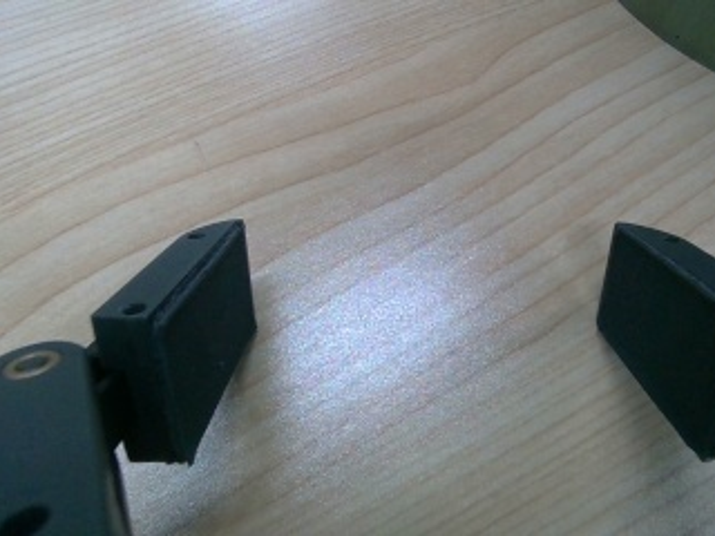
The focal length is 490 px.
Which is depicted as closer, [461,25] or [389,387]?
[389,387]

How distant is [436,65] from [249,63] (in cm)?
5.3

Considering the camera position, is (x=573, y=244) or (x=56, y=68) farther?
(x=56, y=68)

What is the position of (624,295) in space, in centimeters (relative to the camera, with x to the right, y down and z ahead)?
(5.0, 0.5, 8.6)

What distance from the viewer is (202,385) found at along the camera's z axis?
0.078 meters

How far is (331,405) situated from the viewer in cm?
9.8

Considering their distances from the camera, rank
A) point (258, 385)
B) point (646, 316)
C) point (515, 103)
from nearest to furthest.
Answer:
point (646, 316) < point (258, 385) < point (515, 103)

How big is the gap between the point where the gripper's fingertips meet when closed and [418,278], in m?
0.007

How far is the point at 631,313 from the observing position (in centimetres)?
8.4

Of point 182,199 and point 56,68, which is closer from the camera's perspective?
point 182,199

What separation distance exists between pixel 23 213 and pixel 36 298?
0.077ft

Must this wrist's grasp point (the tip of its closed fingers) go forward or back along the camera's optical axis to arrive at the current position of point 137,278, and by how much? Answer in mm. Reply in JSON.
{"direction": "back", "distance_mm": 31}

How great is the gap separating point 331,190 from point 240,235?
34 mm

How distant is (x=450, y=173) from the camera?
4.69 inches

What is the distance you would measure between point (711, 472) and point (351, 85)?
0.122m

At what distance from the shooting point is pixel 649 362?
79 mm

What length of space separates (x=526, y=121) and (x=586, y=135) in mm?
16

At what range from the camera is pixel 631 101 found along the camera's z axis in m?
0.126

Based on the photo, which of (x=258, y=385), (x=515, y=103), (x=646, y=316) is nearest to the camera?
(x=646, y=316)

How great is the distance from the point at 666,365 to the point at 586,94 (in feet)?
0.275

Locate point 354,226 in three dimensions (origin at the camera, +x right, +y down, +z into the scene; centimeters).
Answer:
(0.0, -1.0, 11.4)

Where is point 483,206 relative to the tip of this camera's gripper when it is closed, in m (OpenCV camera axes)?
(0.016, -0.010, 0.008)

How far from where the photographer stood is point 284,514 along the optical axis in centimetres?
9.0

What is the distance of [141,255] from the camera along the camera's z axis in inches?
4.49

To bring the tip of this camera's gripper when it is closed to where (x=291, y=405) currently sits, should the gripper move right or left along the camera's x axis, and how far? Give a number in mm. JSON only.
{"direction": "left", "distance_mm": 27}

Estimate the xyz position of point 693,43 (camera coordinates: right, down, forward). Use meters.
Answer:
(0.095, -0.064, 0.128)

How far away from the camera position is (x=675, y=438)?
0.296ft
